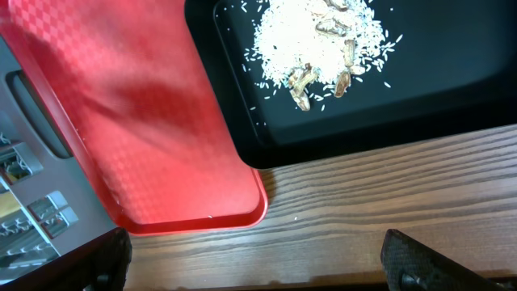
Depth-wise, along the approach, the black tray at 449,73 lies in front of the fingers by 16.1 cm.
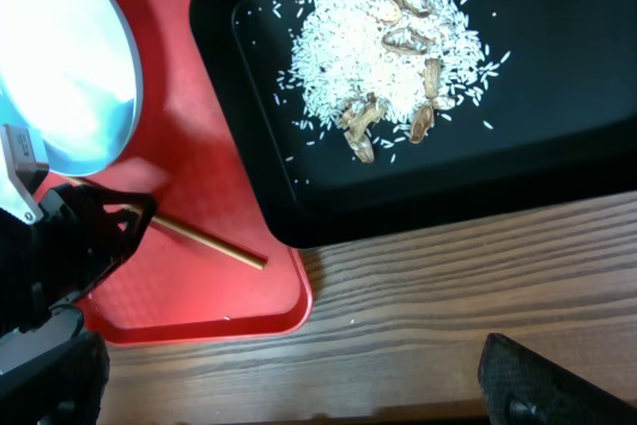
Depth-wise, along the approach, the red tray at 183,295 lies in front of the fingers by 24.9 cm.
